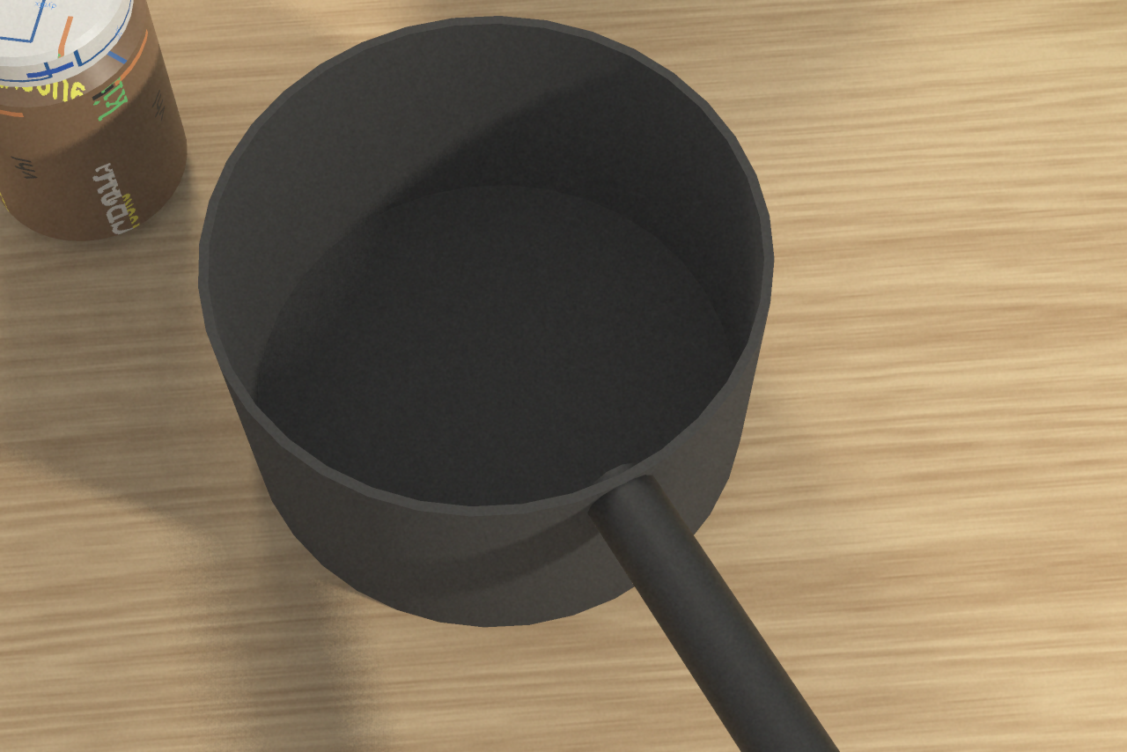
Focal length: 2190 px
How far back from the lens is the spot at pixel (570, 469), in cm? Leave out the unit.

71.4

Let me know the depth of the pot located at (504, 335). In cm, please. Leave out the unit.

73.7

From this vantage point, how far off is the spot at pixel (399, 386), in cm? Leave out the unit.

72.8

